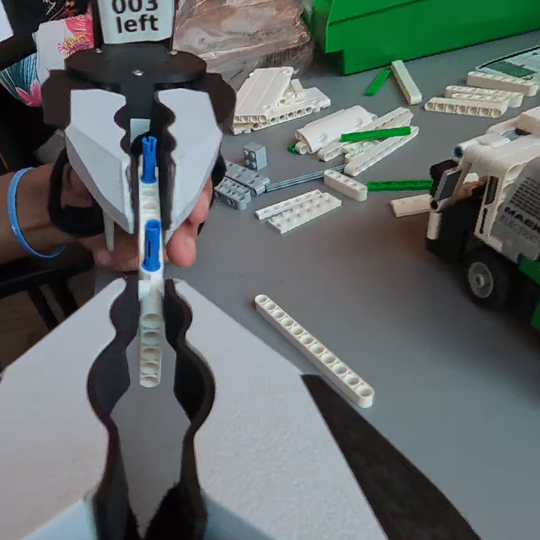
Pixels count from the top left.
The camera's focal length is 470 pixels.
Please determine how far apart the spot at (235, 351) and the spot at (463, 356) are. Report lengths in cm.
17.3
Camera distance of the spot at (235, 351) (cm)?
10.2
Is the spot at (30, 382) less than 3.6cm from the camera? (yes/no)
No
